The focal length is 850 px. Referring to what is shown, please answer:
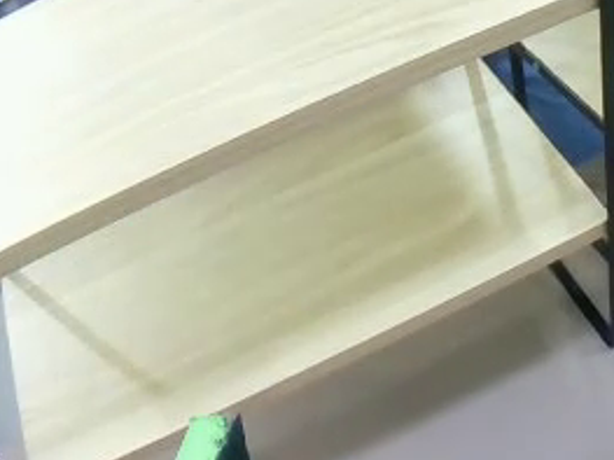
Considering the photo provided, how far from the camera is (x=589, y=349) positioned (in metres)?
0.621

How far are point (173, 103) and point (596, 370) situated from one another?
390 millimetres

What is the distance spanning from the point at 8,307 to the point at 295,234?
0.739 feet

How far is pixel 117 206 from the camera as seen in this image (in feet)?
1.235

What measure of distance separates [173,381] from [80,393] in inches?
2.67

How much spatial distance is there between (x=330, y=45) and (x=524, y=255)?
0.194 meters

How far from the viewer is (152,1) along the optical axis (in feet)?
1.494

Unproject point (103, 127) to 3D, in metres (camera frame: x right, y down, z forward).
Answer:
(-0.099, -0.048, 0.402)

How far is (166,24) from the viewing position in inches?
17.25

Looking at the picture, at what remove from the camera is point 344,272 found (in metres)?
0.537

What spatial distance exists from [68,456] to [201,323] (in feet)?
0.400

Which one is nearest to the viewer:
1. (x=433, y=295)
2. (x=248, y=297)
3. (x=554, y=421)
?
(x=433, y=295)

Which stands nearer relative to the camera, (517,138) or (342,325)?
(342,325)

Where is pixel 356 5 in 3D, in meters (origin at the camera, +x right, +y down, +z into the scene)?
(0.022, -0.108, 0.401)

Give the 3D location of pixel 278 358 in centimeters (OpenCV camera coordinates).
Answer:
(-1.8, 7.8, 51.2)

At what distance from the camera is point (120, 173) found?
1.240 feet

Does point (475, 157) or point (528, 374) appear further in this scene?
point (528, 374)

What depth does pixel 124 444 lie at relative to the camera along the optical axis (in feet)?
1.658

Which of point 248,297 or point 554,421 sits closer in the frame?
point 248,297

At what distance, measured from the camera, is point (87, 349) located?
559mm

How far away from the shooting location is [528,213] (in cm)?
52.2

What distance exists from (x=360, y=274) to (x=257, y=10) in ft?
0.611

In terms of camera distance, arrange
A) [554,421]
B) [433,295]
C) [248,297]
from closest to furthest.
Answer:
[433,295], [248,297], [554,421]
